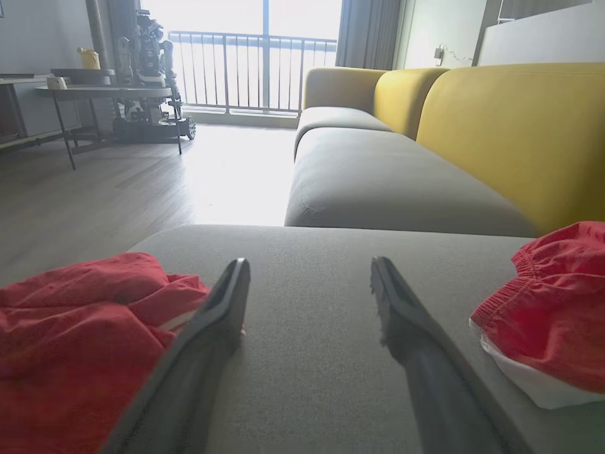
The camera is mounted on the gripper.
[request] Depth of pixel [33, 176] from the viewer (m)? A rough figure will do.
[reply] 1.80 metres
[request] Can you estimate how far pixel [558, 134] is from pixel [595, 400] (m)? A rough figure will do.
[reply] 0.67 metres
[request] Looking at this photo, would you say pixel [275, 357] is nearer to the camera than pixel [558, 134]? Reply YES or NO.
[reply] YES
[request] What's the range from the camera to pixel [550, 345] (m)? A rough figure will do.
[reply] 0.23 metres
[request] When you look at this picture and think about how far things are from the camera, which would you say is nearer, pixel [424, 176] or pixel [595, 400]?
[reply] Pixel [595, 400]
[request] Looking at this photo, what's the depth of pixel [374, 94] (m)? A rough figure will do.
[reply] 2.66 metres
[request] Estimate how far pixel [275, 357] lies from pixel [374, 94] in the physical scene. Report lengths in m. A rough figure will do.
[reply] 2.78 metres
